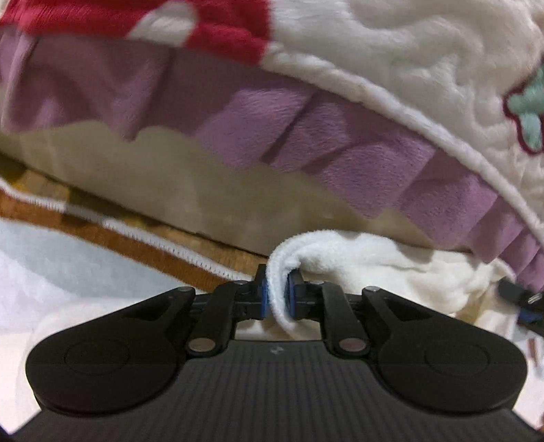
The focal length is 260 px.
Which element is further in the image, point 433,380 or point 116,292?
point 116,292

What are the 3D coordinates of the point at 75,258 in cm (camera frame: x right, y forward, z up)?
(-15.0, 15.1, -3.0)

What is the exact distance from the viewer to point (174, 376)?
4.9cm

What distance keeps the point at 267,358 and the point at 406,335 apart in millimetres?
39

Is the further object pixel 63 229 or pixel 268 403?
pixel 63 229

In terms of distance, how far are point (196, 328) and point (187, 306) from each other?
1.6cm

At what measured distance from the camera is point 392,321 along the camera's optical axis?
68 millimetres

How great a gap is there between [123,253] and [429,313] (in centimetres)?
19.2

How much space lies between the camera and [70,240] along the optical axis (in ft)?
0.511

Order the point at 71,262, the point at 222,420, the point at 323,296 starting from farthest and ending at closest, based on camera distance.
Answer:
the point at 71,262
the point at 323,296
the point at 222,420

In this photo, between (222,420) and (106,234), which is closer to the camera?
(222,420)

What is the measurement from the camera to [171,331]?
0.068 meters

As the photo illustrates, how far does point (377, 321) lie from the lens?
74 mm

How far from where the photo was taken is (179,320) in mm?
75

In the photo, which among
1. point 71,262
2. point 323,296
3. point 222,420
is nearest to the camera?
point 222,420

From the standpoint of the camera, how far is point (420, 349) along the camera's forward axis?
0.173 ft

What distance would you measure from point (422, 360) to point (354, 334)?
0.072 feet

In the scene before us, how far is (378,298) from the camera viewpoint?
8.7 centimetres

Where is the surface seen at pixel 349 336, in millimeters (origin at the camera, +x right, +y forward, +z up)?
(22, 66, -33)

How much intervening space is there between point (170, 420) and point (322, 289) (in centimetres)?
7.7

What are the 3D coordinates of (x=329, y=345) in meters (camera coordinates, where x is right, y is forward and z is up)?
(0.015, 0.062, -0.034)

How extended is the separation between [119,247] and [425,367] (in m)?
0.198

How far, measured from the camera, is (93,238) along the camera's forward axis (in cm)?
16.5
